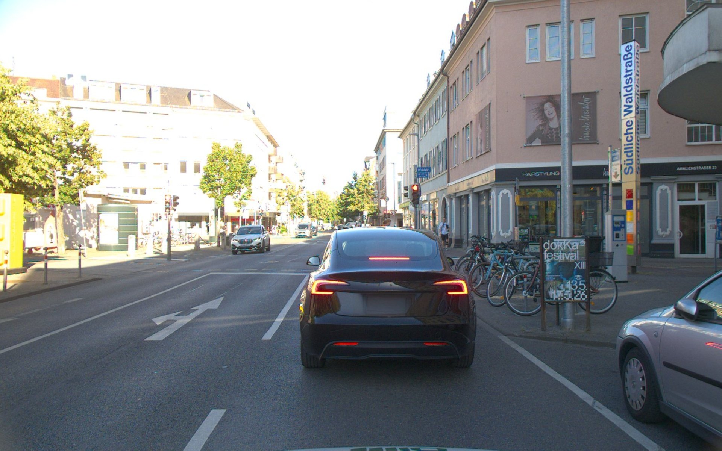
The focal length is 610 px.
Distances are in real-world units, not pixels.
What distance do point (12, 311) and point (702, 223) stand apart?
25.7 metres

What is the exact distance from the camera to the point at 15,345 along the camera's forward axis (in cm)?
808

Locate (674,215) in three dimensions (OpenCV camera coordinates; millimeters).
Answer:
(12745, -236, 25133)

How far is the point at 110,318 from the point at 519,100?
69.9 ft

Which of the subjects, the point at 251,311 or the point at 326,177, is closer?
the point at 251,311

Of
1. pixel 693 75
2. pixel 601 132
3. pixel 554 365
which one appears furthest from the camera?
pixel 601 132

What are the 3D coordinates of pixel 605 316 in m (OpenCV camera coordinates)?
(3.76, 1.42, 9.58)

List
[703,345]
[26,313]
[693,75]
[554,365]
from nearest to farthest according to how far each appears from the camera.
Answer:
[703,345], [554,365], [693,75], [26,313]

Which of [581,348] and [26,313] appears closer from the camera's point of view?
[581,348]

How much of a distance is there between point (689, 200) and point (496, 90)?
30.1 ft

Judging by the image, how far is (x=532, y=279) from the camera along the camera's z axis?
33.2 ft

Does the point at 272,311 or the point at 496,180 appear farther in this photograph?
the point at 496,180

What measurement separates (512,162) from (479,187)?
3923mm

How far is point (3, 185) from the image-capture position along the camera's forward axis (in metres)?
19.9

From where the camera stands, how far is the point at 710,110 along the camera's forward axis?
506 inches

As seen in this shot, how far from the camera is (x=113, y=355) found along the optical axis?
7.10m

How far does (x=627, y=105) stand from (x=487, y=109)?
12.1 metres

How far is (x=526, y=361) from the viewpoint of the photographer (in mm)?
6688

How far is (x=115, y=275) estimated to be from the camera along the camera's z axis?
66.5ft

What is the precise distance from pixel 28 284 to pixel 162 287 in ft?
14.0

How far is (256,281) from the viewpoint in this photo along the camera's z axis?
16.2 m

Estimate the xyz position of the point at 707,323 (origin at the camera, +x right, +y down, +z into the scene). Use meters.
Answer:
(2.25, 0.64, 4.00)

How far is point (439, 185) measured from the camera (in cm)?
4412
